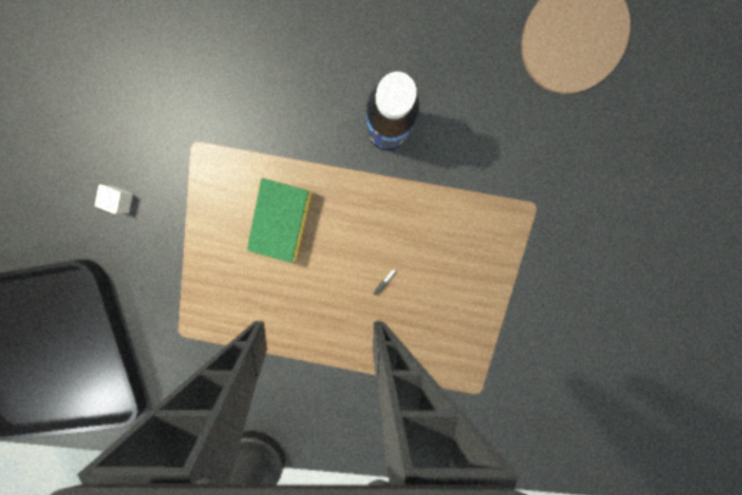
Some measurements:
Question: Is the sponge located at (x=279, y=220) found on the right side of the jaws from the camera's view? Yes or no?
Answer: no

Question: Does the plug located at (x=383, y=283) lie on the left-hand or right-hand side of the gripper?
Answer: Looks like right.

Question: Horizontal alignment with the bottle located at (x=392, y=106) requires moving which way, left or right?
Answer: The answer is right.

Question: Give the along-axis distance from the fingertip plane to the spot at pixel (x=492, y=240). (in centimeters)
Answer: Around 29cm forward.

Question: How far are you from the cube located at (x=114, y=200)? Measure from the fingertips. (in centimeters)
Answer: It's 40cm.

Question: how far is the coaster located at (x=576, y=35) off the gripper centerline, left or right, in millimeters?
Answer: It comes to 246mm right.

